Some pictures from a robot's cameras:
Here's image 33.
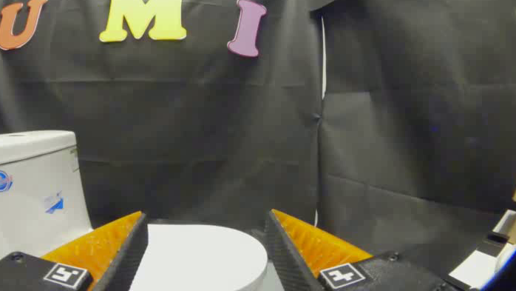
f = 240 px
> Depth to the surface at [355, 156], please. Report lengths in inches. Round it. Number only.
33
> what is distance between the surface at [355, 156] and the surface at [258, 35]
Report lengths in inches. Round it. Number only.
29
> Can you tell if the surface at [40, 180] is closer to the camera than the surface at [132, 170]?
yes
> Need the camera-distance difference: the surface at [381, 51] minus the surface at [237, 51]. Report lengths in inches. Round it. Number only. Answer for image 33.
-13
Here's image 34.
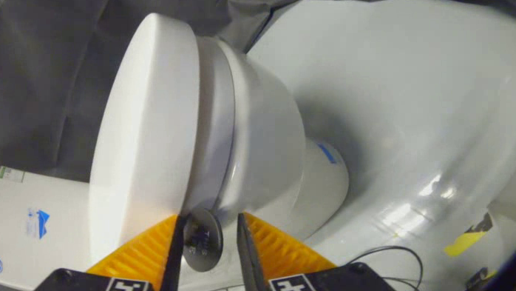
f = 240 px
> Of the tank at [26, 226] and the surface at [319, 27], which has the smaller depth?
tank at [26, 226]
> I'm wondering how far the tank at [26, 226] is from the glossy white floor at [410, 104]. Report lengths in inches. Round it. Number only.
33
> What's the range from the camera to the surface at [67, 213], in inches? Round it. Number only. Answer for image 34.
15
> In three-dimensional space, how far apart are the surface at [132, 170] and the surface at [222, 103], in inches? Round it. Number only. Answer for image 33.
22
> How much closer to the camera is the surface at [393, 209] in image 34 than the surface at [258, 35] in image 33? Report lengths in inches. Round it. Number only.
23
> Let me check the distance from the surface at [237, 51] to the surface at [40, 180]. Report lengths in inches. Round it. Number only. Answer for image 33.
37
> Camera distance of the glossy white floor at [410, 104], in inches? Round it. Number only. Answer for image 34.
17
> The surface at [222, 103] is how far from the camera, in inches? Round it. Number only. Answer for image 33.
41
